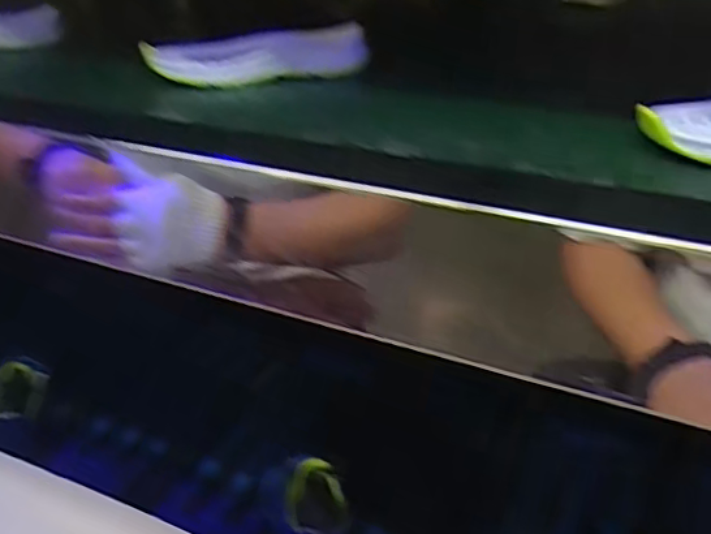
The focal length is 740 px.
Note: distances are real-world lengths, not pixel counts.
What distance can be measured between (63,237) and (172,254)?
0.111m

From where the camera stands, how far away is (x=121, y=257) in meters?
0.709

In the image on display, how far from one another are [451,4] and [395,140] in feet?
1.552

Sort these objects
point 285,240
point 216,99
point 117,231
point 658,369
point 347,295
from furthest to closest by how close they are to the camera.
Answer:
point 347,295, point 285,240, point 117,231, point 658,369, point 216,99

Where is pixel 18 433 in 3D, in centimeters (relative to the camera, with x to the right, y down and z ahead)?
(-31.5, 15.5, 69.1)

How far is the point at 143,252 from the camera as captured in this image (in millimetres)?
702

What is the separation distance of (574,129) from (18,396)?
22.87 inches

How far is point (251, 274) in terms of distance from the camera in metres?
0.967

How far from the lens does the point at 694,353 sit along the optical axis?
61.6 centimetres

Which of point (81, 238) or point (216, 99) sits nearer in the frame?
point (216, 99)

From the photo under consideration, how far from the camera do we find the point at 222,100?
0.494 meters

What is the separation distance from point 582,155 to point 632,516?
401 mm

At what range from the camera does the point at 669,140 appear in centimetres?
36.9

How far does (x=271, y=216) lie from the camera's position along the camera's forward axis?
828 mm

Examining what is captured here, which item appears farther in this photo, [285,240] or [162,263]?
[285,240]

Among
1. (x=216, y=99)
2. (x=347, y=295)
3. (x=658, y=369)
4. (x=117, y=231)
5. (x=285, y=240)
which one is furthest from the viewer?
(x=347, y=295)

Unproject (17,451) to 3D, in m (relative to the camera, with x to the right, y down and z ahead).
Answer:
(-0.311, 0.170, 0.680)

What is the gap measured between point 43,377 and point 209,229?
220mm

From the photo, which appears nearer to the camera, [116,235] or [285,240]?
[116,235]

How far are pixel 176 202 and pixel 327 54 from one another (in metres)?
0.302

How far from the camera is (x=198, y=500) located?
0.666m

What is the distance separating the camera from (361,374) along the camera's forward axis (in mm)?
890

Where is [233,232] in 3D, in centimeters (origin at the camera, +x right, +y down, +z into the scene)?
(-13.1, -3.7, 79.5)
